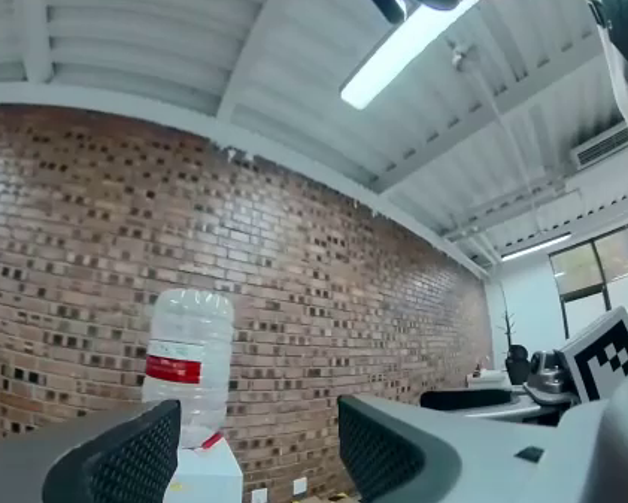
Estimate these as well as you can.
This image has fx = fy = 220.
Q: Which is further into the scene, the surface at (458, 209) or the surface at (312, 235)?
A: the surface at (458, 209)
Q: How far into the scene is the surface at (237, 290), counting from the camera? Use feet.
A: approximately 3.6 ft
Q: Is the surface at (393, 339) in excess of 10 ft from the lens?
A: no
Q: The surface at (140, 372) and the surface at (149, 308): how much farther off is the second one? Use feet.
A: approximately 0.4 ft
